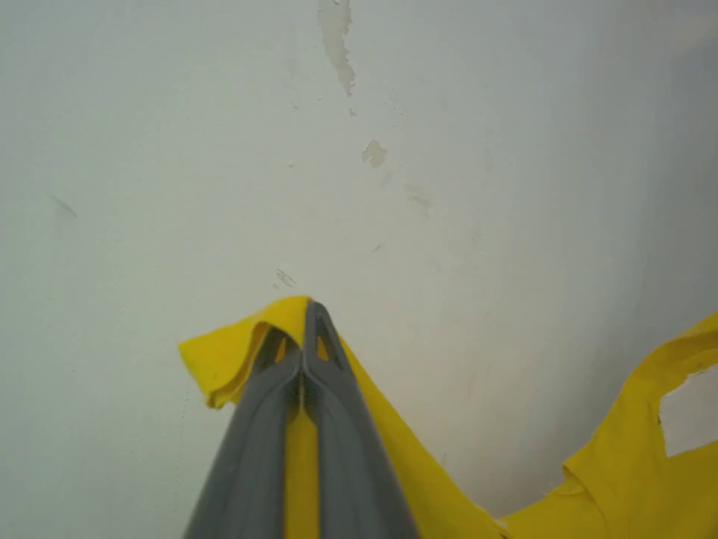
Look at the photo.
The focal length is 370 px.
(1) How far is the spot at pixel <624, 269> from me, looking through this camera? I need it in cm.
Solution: 36.5
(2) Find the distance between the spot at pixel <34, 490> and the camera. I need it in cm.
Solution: 19.1
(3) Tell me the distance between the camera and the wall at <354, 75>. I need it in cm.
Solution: 27.8
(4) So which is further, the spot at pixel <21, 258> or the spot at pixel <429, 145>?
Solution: spot at pixel <429, 145>
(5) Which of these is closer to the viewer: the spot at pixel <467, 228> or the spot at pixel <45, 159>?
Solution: spot at pixel <45, 159>
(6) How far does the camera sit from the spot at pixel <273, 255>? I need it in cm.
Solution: 23.2
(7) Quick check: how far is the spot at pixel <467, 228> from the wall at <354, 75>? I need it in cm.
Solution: 14.5
